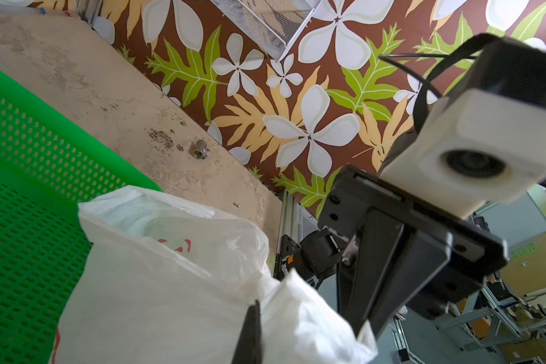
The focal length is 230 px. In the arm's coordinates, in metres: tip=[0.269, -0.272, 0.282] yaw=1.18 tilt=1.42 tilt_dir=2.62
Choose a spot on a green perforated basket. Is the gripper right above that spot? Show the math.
Green perforated basket: pixel (18, 163)
Where the gripper would land: below the image
Gap right in the image: about -0.199 m
Gap up in the image: about 0.204 m
Image right, in the arm's axes = (cos(yaw), sin(yaw)) = (cos(1.18), sin(1.18)) = (0.381, 0.925)
Image up, in the arm's axes = (-sin(yaw), cos(yaw)) = (-0.925, 0.381)
Move = gap right * image right + gap up * image up = -0.199 * (0.381, 0.925) + 0.204 * (-0.925, 0.381) = (-0.265, -0.106) m
Goal = tip + move = (0.269, -0.272) + (-0.265, -0.106) = (0.004, -0.378) m
Length of the move = sqrt((-0.265)^2 + (-0.106)^2) = 0.285 m
Lined up (within 0.02 m)? 0.285 >= 0.02, so no
